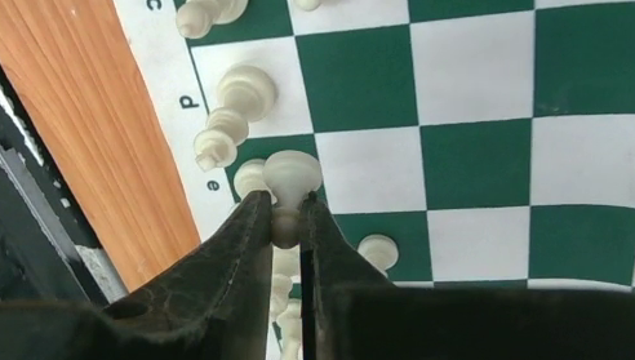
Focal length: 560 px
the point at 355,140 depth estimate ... 197 mm
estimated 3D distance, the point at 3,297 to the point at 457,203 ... 224 mm
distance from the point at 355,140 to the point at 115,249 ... 126 mm
